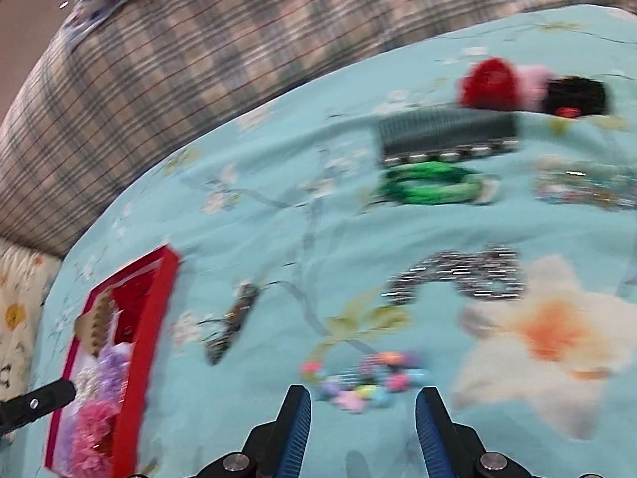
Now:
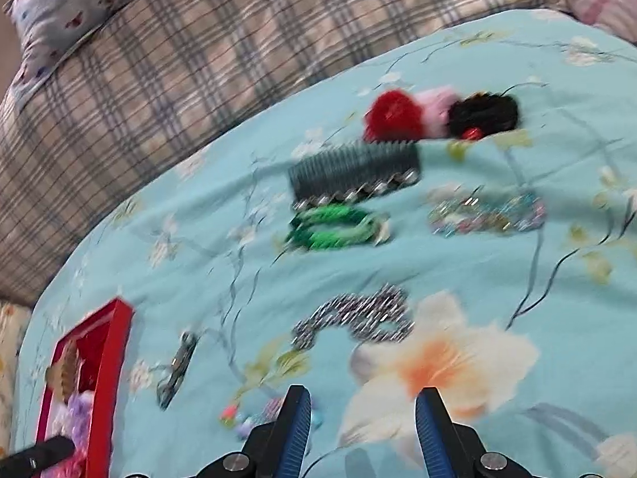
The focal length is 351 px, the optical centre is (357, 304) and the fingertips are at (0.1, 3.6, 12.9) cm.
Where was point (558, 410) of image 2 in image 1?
out of view
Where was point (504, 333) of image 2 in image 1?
[620, 301]
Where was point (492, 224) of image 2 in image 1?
[597, 198]
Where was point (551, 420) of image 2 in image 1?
out of view
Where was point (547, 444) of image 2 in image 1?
out of view
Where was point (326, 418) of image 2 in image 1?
[437, 376]
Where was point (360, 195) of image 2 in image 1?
[458, 156]
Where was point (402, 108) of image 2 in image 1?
[501, 77]
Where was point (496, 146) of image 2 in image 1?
[595, 126]
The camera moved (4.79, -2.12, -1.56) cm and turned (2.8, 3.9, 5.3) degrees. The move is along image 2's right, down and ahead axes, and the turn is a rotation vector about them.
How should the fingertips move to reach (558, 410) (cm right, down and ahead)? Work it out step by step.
In image 1: out of view, so can't triangulate
Depth by eye ≈ 11.7 cm
Right of the camera ≈ 7.9 cm
Down from the camera ≈ 4.2 cm
From the fingertips = (right, down, depth) − fingertips = (7.9, 4.2, 11.7) − (0.1, 3.6, 12.9) = (7.8, 0.6, -1.2) cm
Between the fingers? no
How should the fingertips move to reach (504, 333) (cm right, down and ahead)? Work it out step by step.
In image 1: (620, 301)
Lens distortion: too large to triangulate
Depth by eye ≈ 16.6 cm
Right of the camera ≈ 7.4 cm
Down from the camera ≈ 1.5 cm
From the fingertips = (right, down, depth) − fingertips = (7.4, 1.5, 16.6) − (0.1, 3.6, 12.9) = (7.3, -2.1, 3.7) cm
Between the fingers? no
